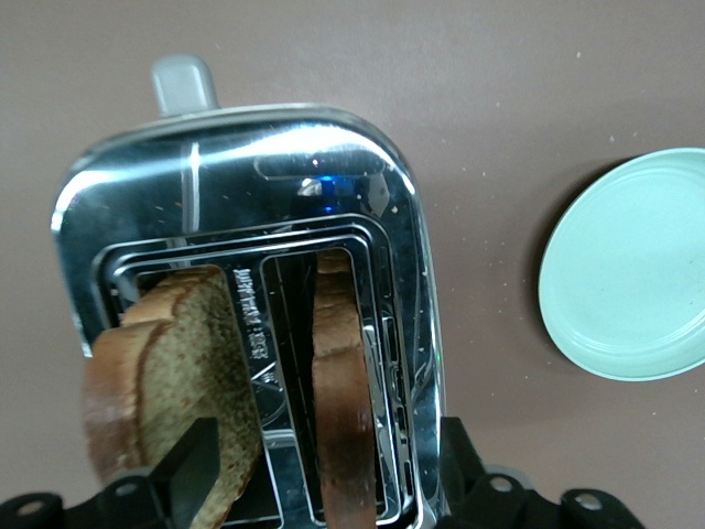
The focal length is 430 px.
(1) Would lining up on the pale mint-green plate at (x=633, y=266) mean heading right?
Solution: Yep.
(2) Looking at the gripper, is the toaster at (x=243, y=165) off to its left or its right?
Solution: left
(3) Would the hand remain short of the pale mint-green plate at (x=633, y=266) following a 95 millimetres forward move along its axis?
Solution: Yep.
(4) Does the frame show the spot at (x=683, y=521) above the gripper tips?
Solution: Nope.
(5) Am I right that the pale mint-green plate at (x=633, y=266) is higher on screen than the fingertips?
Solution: Yep.
